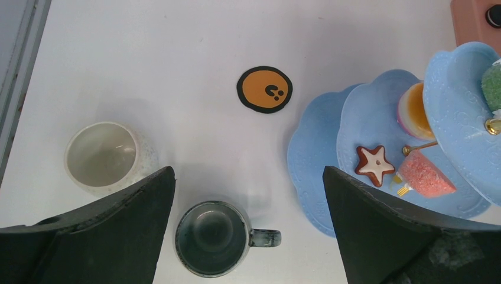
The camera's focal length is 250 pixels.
<question>Is the grey-green mug seen at (216, 236) rightward of where the gripper currently is?
A. Yes
B. No</question>
<answer>B</answer>
<question>Would a 30 mm advance of the TCP along its approach vector fall short of the pink pastry seen at (425, 178)?
A. Yes
B. No</question>
<answer>A</answer>
<question>How far must the arm move sideways so the gripper is aligned with the star cookie?
A. left by 142 mm
B. right by 142 mm</question>
<answer>B</answer>
<question>The pink pastry seen at (425, 178), left of the hand or right of it?
A. left
B. right</question>
<answer>B</answer>
<question>On which side, left or right, of the fingers is the white mug seen at (110, 155)?
A. left
B. right</question>
<answer>A</answer>
<question>By how much should the gripper move forward to bring its tips level with the white mug seen at (110, 155)?
A. 204 mm
B. 125 mm</question>
<answer>B</answer>
